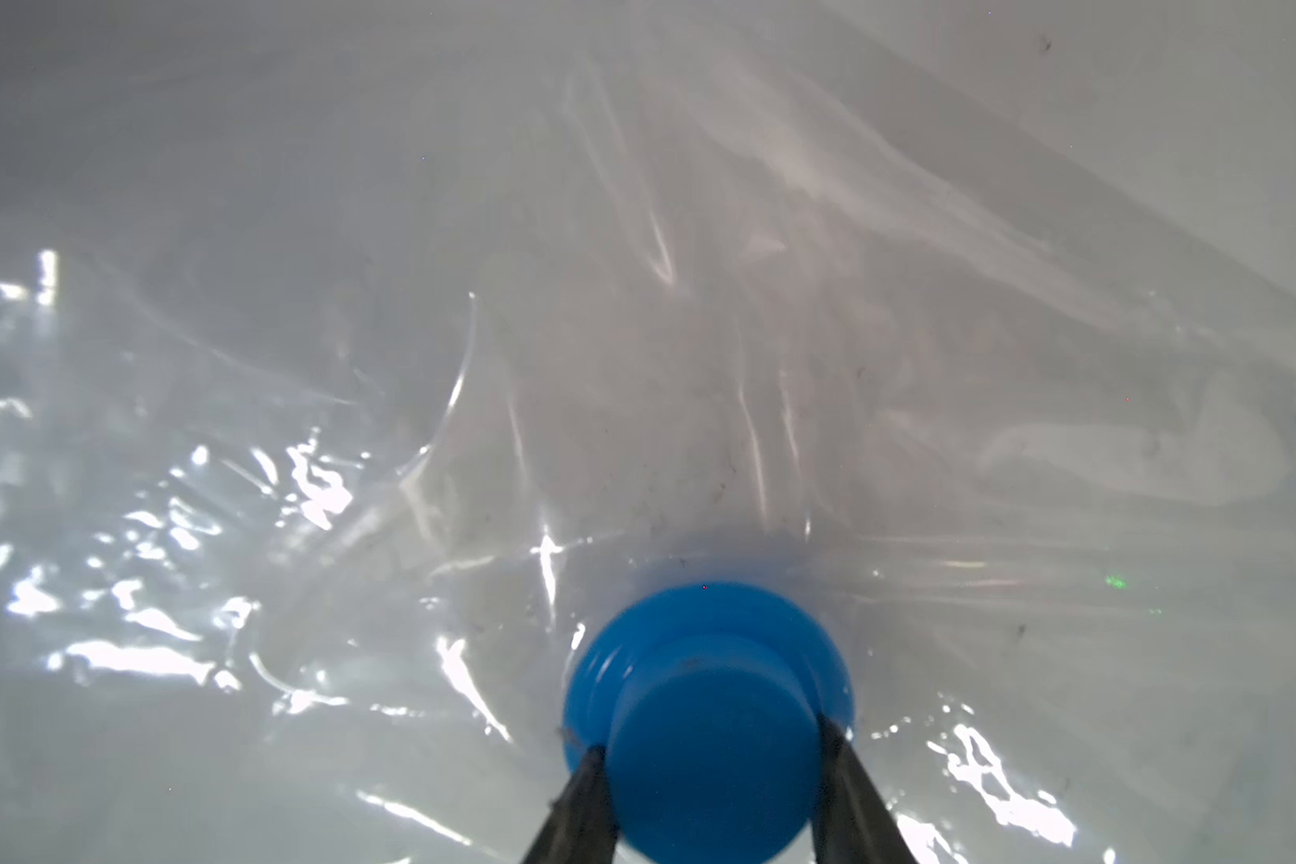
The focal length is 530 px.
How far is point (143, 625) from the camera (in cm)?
10.9
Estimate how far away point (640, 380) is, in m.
0.11
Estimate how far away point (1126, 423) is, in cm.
11.5
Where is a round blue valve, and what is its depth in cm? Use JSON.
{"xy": [731, 787], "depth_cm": 8.3}
